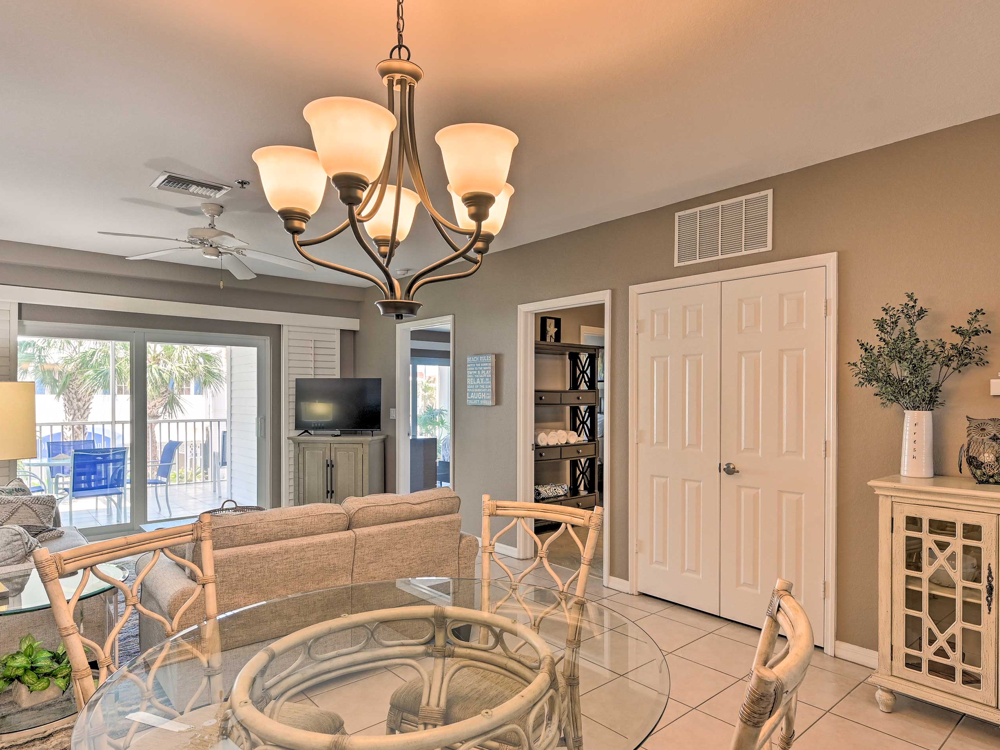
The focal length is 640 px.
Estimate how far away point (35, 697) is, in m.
2.502
